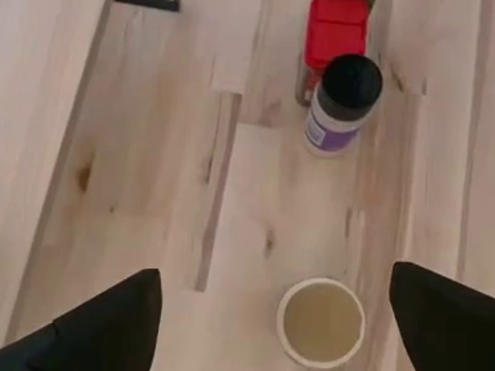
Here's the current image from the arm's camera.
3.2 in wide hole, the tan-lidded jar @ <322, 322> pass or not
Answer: Yes.
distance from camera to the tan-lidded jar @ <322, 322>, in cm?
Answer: 28.1 cm.
